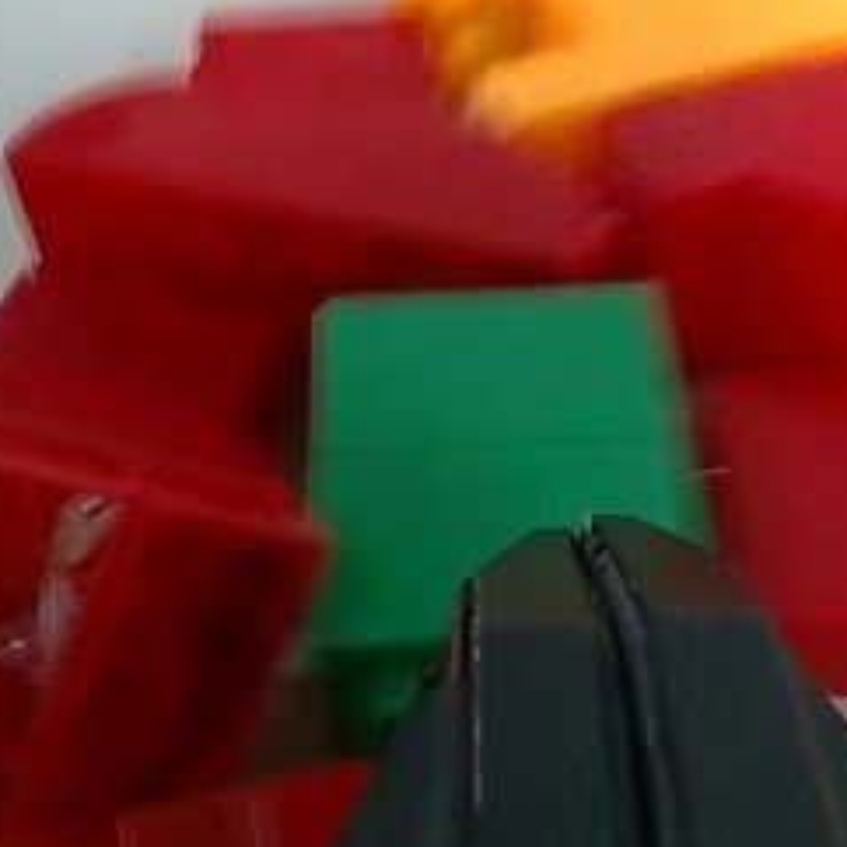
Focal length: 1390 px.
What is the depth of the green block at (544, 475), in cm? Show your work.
True size ≈ 3.1 cm
Opposite edges: (312, 488), (693, 468)
Size in the image = √((693 - 312)² + (488 - 468)²) = 382 px
Depth = focal length · true size / size in the image = 1390 · 3.1 / 382 = 11.3 cm
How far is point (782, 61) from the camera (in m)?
0.147
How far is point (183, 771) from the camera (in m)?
0.106
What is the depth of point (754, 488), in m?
0.128
